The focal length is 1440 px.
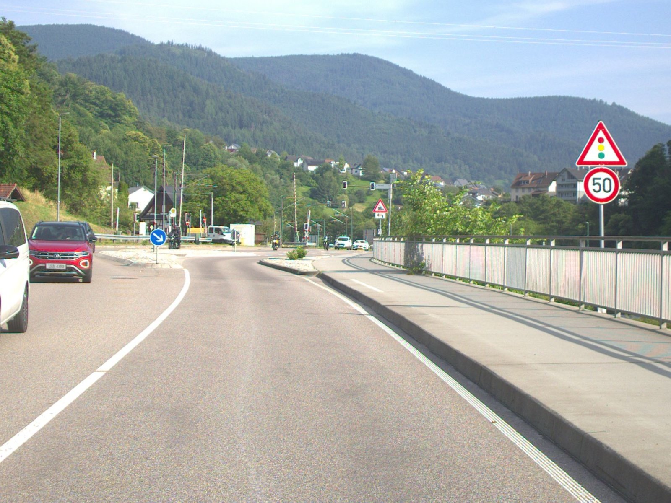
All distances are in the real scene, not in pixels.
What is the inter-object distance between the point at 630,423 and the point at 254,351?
318 inches

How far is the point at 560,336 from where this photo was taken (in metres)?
17.6

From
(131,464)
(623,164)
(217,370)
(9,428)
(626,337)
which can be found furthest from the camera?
(623,164)

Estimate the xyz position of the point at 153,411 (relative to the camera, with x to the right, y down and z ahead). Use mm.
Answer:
(-1469, 1284, 11595)

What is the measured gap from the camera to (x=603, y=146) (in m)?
23.3

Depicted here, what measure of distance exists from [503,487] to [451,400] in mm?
4258

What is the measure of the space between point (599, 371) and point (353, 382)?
2.35 meters

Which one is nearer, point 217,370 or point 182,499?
point 182,499

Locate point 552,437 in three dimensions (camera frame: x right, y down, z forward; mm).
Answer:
(1591, 1356, 10581)

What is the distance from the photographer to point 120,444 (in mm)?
9923

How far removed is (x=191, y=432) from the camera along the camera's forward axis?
10598 mm

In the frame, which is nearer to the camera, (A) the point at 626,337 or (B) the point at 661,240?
(A) the point at 626,337

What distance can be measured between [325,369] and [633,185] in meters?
9.70

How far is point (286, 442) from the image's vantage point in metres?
10.1

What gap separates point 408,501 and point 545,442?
99.6 inches

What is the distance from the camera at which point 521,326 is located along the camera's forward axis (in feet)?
63.1

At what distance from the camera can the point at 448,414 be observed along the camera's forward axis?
1158 centimetres

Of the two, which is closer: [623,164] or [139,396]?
[139,396]

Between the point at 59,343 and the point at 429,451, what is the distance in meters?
9.18

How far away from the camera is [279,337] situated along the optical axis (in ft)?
63.5

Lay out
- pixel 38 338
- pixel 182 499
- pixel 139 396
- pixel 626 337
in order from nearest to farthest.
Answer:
pixel 182 499
pixel 139 396
pixel 626 337
pixel 38 338

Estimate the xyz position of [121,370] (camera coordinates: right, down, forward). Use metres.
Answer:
(-2.21, 1.22, 14.77)

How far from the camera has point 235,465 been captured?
9119 millimetres
